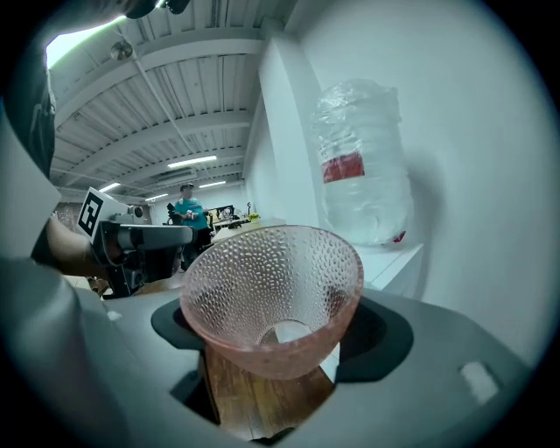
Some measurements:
Distance from camera: which is greater, the point at (165,143) or the point at (385,229)?
=> That's the point at (165,143).
What is the distance between the point at (328,156) and the point at (255,121), measured point to point?
=> Best guess: 2.408 m.
From the camera's point of view, is the point at (328,156) more than 0.5 m away?
=> No
Estimate the depth separation of the point at (255,121) relative to the point at (335,141).
=> 1.731 m more distance.
